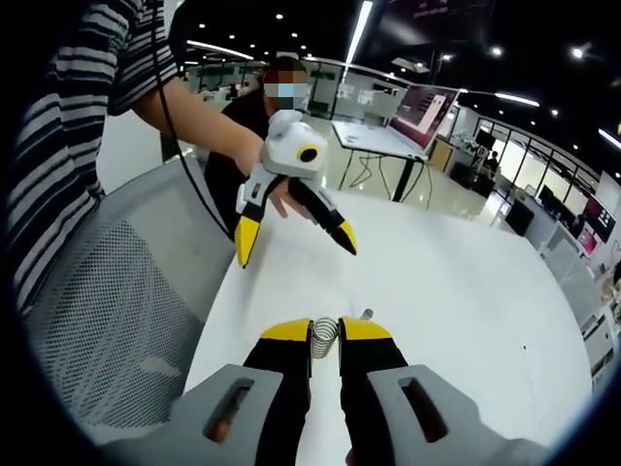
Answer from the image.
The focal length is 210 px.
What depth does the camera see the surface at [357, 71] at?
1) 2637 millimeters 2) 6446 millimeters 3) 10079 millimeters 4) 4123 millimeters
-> 4
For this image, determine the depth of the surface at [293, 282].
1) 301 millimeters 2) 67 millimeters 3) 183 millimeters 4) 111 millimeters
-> 1
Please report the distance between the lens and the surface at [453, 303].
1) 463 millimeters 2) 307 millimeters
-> 2
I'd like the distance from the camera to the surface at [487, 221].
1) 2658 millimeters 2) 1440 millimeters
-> 1
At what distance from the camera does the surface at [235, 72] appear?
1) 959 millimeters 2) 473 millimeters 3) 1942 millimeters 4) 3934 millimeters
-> 4
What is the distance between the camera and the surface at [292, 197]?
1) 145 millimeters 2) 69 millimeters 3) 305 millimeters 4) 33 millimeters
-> 3
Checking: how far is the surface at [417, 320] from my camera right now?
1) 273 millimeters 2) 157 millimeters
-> 1
